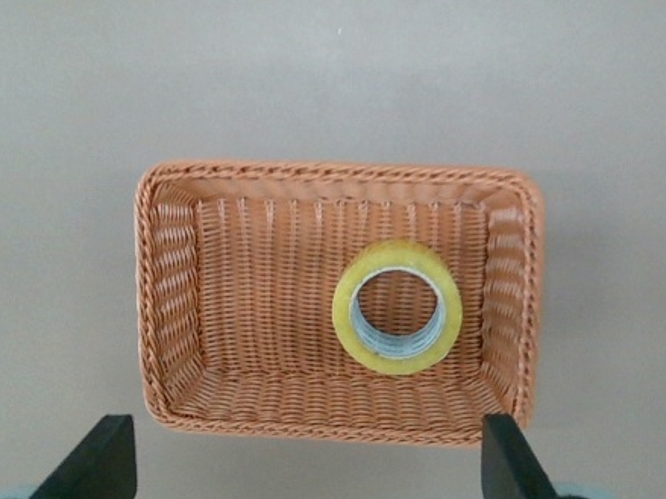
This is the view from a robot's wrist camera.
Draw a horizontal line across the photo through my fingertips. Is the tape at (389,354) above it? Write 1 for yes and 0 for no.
1.

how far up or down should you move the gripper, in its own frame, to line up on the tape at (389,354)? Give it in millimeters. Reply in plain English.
Shift 99 millimeters down.

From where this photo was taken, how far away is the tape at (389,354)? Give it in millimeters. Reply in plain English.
I'd estimate 515 millimeters.

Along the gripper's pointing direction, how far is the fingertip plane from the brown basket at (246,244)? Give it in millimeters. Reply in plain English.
392 millimeters in the pointing direction.

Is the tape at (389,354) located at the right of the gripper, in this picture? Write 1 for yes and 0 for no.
1

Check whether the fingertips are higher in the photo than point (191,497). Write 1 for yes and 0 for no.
1.

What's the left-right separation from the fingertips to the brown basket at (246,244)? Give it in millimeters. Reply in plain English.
From here, 86 millimeters to the left.

